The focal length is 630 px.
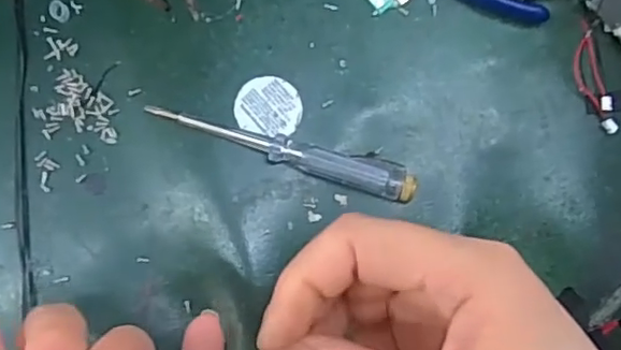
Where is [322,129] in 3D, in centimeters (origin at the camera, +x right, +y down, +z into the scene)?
(0.6, -2.4, 32.6)

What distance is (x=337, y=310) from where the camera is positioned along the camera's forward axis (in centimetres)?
21.7

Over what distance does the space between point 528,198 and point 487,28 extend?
92mm

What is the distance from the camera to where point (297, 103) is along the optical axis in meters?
0.328

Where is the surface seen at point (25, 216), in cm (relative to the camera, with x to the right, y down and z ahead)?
(-14.5, 2.1, 32.0)

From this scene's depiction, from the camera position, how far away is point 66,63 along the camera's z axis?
1.076ft

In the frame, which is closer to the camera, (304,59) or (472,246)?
(472,246)

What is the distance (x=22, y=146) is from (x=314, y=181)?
0.496ft

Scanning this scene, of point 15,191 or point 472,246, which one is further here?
point 15,191

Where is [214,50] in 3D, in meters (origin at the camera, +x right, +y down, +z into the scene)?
(-0.050, -0.065, 0.328)

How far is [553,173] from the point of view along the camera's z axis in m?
0.326

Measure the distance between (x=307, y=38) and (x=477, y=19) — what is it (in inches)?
3.57

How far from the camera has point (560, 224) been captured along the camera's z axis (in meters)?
0.323

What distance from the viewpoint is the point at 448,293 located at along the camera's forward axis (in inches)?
7.02

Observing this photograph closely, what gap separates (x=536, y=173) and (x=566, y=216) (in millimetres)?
27

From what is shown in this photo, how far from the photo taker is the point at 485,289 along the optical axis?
0.175 m

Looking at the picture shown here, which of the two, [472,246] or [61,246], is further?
[61,246]

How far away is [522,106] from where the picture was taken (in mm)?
330

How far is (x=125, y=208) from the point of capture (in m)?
0.322

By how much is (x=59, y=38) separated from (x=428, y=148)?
7.90 inches

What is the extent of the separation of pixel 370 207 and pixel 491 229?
0.064m
